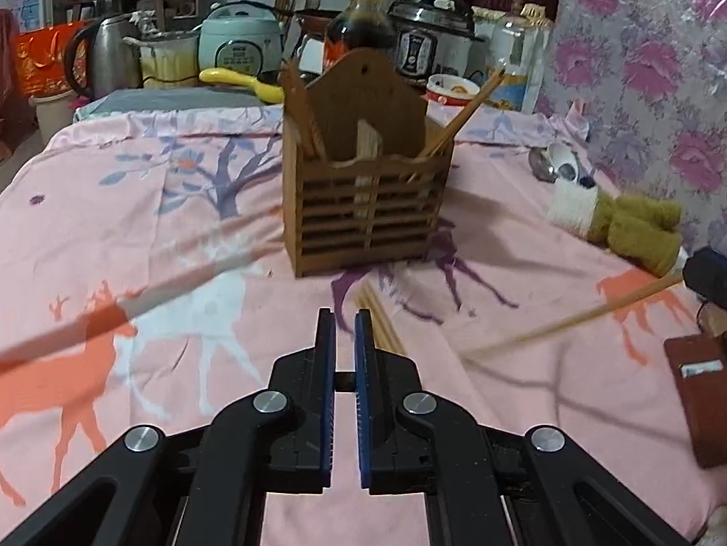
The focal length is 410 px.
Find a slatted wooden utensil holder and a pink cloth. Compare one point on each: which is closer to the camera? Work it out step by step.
Slatted wooden utensil holder: at (363, 205), depth: about 36.8 cm
Pink cloth: at (169, 207), depth: about 45.1 cm
Depths: 36.8 < 45.1
Answer: slatted wooden utensil holder
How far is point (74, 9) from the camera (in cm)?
174.3
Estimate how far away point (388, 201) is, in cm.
37.5
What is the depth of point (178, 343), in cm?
30.0
